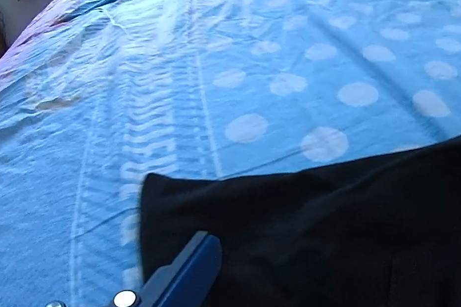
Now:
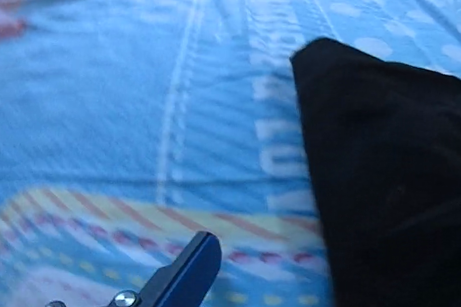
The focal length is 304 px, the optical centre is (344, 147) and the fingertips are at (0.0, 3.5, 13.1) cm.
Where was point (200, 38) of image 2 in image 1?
[91, 172]
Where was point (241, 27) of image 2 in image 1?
[117, 151]
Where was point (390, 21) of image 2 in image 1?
[277, 77]
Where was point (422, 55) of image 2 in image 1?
[306, 117]
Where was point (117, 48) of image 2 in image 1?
[39, 193]
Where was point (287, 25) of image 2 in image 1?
[161, 129]
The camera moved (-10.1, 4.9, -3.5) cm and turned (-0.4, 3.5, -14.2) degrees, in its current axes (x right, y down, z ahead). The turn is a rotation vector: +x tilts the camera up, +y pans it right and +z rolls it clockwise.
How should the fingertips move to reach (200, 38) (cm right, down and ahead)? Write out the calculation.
In image 1: (91, 172)
Lens distortion: too large to triangulate
Depth ≈ 19.9 cm
Right of the camera ≈ -10.9 cm
Down from the camera ≈ -8.1 cm
From the fingertips = (right, down, depth) - fingertips = (-10.9, -8.1, 19.9) - (0.0, 3.5, 13.1) = (-10.9, -11.6, 6.8) cm
Between the fingers? no
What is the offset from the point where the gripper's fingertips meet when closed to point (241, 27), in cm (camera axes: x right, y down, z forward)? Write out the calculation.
In image 1: (117, 151)
Lens distortion: too large to triangulate
Depth ≈ 21.7 cm
Right of the camera ≈ -8.2 cm
Down from the camera ≈ -9.5 cm
From the fingertips = (right, down, depth) - fingertips = (-8.2, -9.5, 21.7) - (0.0, 3.5, 13.1) = (-8.2, -13.0, 8.6) cm
Between the fingers? no
